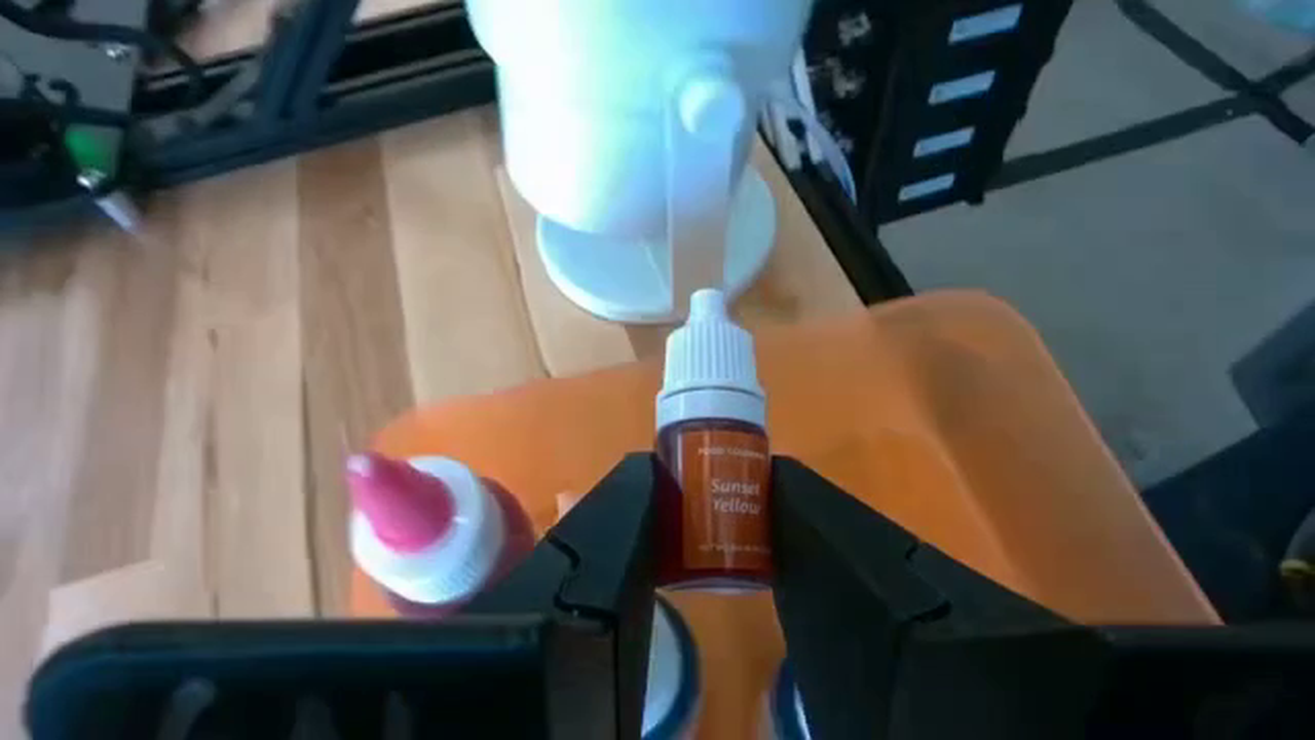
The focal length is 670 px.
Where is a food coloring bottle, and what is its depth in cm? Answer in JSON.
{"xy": [707, 445], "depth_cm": 10.2}
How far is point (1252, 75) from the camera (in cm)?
139.5
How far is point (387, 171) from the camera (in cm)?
32.3
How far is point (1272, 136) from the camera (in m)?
1.30
